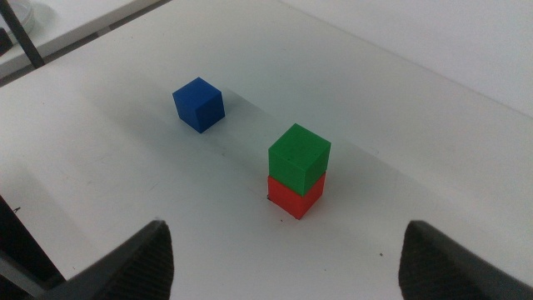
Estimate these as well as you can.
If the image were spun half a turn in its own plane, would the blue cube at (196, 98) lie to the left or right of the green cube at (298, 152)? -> Right.
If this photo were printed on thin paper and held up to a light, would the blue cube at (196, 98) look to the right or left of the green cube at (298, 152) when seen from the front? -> Left.
